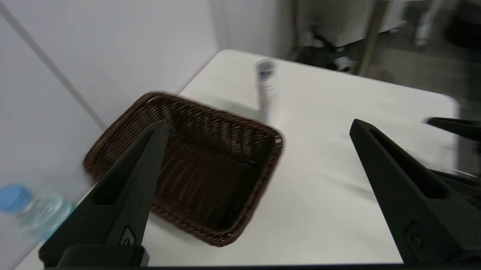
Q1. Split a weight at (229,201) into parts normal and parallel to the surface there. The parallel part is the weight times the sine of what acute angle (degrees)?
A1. 1°.

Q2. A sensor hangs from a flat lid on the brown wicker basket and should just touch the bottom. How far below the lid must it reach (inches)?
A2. 3.8 in.

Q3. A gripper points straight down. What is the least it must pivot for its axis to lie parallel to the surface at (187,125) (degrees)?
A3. 12°.

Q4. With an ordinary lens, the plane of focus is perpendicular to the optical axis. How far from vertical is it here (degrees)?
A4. 50°.

